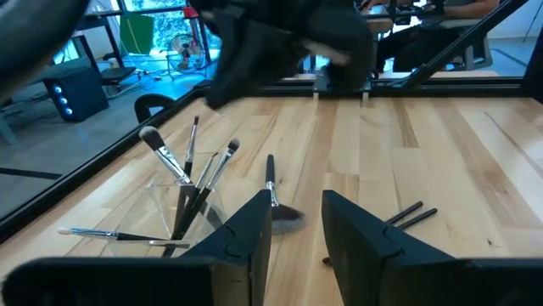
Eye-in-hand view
Distance between end-effector fingertips and the silver ferrule located at (165, 154)?
Measured at the fingertips, my distance to the silver ferrule located at (165, 154) is 8.4 in.
Can you tell which is nearer the fingertips, the black-handled brush located at (287, 218) or the handle located at (270, 165)?
Weighing the black-handled brush located at (287, 218) against the handle located at (270, 165), the one closer to the hand is the black-handled brush.
